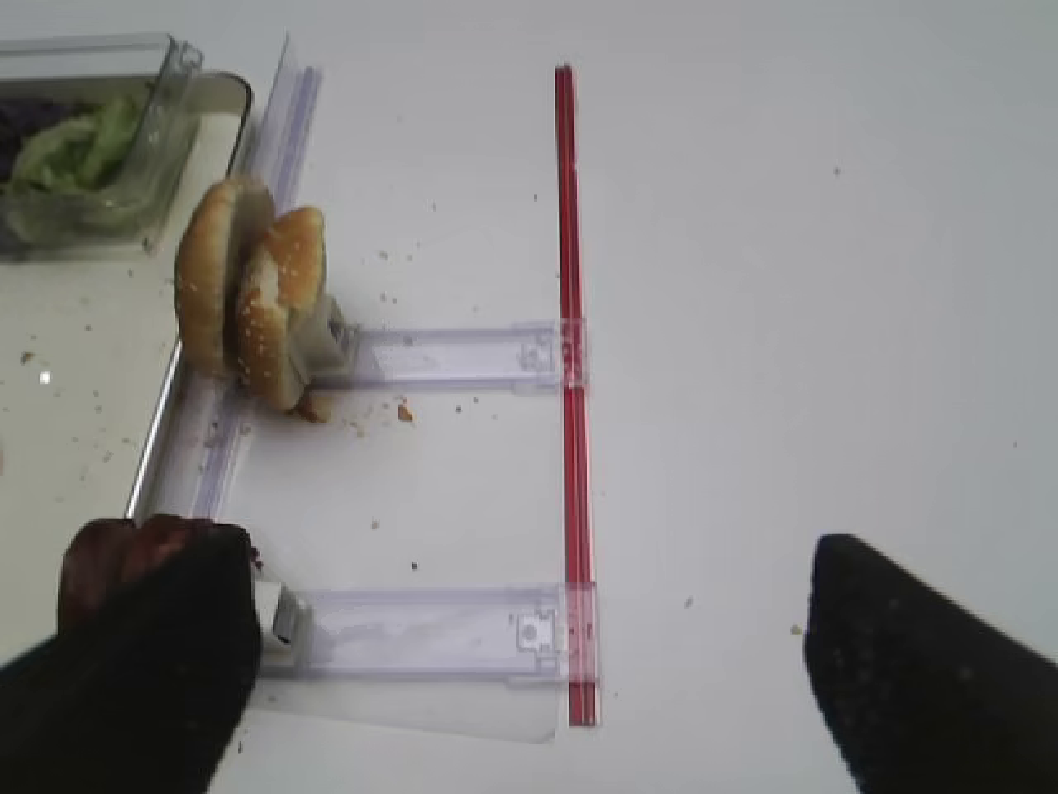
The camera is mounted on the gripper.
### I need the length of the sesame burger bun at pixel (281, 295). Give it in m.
0.084

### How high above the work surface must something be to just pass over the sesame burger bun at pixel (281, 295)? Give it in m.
0.083

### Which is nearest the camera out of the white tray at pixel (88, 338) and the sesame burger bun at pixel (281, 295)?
sesame burger bun

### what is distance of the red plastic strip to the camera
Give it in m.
0.310

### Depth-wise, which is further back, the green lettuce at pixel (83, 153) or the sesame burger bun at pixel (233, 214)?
green lettuce

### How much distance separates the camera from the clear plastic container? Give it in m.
0.471

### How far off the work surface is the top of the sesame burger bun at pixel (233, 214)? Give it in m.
0.102

